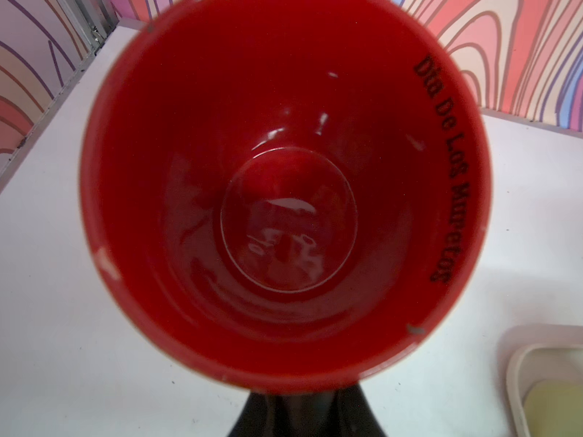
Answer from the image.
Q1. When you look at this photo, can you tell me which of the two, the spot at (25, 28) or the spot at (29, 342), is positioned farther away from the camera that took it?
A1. The spot at (25, 28).

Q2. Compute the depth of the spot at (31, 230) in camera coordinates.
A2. 194 mm.

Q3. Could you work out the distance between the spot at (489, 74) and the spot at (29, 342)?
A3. 510 mm.

